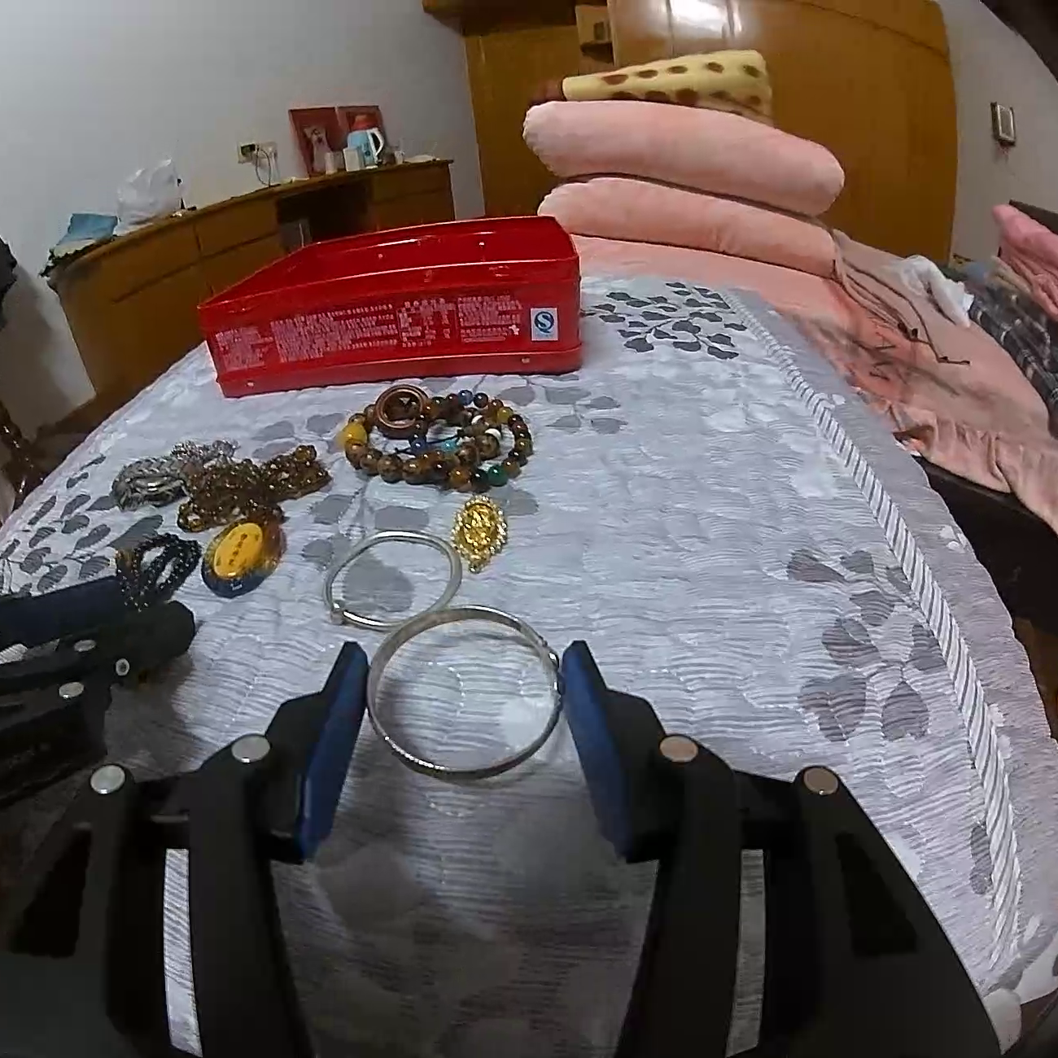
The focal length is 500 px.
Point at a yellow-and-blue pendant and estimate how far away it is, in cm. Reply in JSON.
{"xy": [243, 553], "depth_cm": 17.9}
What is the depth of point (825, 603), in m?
0.137
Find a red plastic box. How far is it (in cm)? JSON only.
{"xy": [465, 295], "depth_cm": 25.4}
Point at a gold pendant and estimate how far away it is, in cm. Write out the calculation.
Pixel: (478, 523)
Edges: (458, 550), (500, 509)
Span in the image = sqrt((500 - 458)^2 + (550 - 509)^2) = 59 px
Physical span: about 2.2 cm
Depth = focal length * physical span / span in the image = 500 * 2.2 / 59 = 18.6 cm
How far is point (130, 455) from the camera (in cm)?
27.1
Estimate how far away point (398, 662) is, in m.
0.145
